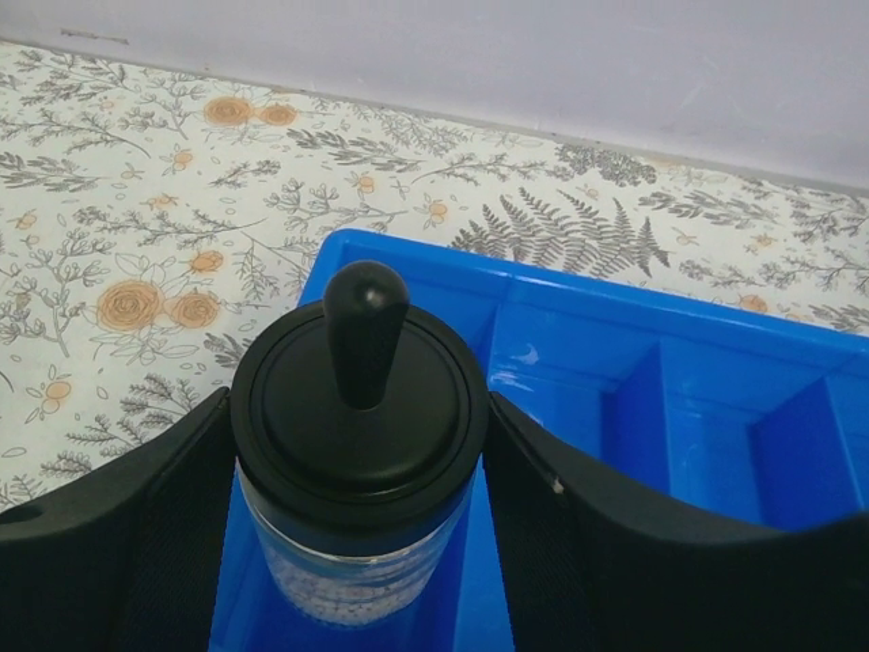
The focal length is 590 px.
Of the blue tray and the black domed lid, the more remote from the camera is the blue tray.
